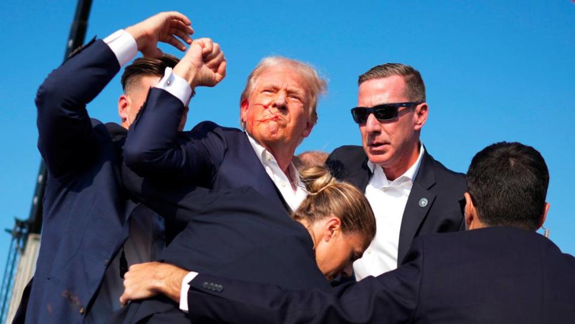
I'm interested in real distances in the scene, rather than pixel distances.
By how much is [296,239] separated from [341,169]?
221 cm

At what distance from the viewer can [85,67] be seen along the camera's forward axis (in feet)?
10.2

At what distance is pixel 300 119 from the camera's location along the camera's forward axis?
3.96m

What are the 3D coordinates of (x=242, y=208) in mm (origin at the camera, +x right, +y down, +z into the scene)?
(-180, 186, 2861)

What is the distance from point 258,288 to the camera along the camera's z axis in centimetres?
262

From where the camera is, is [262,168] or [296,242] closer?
[296,242]

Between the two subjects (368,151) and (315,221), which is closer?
(315,221)

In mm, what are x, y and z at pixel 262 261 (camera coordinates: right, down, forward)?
(-93, 372, 2686)

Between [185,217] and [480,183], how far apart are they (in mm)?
1229

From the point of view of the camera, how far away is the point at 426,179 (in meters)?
4.57

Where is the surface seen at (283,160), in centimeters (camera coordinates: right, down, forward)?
(-2, -1, 394)

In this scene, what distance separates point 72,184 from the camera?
10.9 ft

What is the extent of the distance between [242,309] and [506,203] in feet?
3.52

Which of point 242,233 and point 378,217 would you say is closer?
point 242,233

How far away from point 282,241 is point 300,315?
0.30 metres

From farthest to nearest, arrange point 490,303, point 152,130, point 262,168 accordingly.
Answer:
point 262,168, point 152,130, point 490,303

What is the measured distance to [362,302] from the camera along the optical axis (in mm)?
2590

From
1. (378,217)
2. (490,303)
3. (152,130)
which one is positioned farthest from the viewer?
(378,217)

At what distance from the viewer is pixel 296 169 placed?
4.14 m

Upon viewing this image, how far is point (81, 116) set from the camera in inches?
122

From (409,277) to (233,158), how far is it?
126cm

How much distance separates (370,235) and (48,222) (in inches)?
59.0

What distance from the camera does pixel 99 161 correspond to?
3.32m
